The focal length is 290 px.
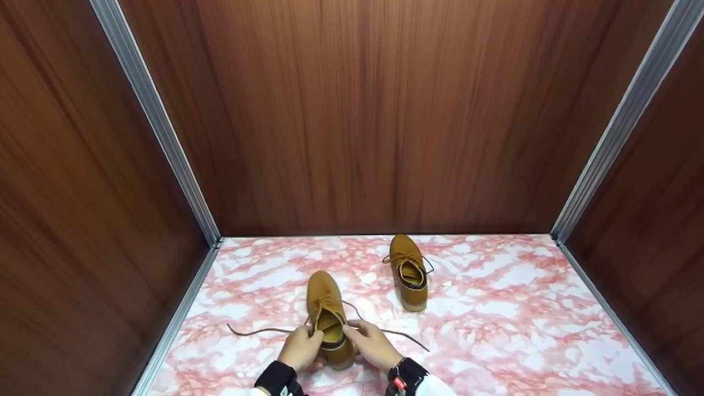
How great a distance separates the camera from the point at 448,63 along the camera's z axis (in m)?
0.682

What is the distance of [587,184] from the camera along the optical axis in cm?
85.3

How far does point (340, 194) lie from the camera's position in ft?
3.064

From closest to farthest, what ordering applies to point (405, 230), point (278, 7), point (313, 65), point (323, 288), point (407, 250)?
point (278, 7)
point (313, 65)
point (323, 288)
point (407, 250)
point (405, 230)

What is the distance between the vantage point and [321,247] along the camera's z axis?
37.98 inches

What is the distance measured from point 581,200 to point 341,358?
84.4 cm

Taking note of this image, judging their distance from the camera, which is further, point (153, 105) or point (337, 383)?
point (153, 105)

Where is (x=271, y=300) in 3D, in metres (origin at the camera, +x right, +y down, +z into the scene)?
(-0.211, 0.281, 0.815)

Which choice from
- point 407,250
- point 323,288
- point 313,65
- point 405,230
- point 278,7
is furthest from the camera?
point 405,230

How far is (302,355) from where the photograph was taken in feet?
1.879

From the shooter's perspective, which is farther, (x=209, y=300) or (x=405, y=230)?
(x=405, y=230)

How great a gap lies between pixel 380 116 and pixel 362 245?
42.0 cm

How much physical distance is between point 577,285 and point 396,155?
2.036 ft

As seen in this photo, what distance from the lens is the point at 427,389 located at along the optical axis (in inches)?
19.96

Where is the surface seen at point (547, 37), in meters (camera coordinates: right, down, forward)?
(0.449, -0.362, 0.645)

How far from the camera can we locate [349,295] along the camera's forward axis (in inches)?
31.92

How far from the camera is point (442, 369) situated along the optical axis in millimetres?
656

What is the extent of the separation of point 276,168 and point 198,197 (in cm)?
28.4

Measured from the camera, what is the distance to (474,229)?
0.991m

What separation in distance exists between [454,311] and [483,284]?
129mm

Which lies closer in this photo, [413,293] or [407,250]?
[413,293]

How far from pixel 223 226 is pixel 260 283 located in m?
0.295

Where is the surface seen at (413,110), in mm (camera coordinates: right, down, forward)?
(175, -234, 757)
